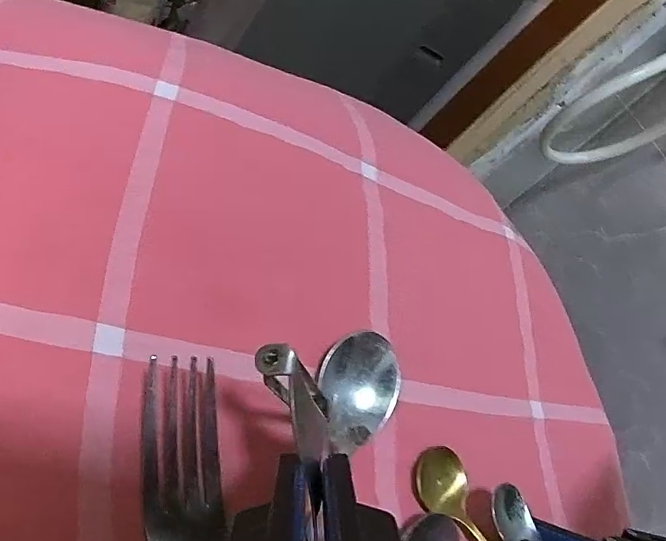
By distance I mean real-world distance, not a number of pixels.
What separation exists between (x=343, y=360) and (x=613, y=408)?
0.61 m

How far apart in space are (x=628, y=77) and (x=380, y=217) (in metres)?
0.50

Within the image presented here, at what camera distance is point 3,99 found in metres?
0.14

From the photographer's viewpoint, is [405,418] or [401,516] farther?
[405,418]

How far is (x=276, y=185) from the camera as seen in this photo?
0.632ft

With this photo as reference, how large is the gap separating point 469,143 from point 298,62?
413 millimetres

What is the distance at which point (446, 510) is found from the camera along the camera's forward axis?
0.16m

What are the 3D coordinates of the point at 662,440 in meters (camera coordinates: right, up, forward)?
(0.448, -0.207, 0.518)

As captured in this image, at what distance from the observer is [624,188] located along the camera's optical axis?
2.160 feet

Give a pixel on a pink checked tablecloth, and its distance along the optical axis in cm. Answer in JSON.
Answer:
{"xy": [18, 203], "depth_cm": 13.1}

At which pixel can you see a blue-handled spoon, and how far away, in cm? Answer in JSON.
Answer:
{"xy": [514, 514], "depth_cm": 16.6}

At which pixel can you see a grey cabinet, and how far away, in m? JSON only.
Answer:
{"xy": [367, 5], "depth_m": 0.880}

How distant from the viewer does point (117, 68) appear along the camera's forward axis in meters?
0.17

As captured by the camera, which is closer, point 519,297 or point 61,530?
point 61,530

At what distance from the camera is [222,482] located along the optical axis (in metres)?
0.13

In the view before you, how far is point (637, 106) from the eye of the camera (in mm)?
631

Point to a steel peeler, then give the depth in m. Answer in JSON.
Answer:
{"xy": [299, 402], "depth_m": 0.122}

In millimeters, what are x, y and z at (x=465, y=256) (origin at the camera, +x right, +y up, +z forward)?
(68, 8, 245)

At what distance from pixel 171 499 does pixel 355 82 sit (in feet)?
3.44

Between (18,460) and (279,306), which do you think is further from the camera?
(279,306)

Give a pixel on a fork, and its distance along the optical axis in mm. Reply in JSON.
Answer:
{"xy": [180, 450], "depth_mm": 128}

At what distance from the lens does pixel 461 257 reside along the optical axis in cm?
24.3
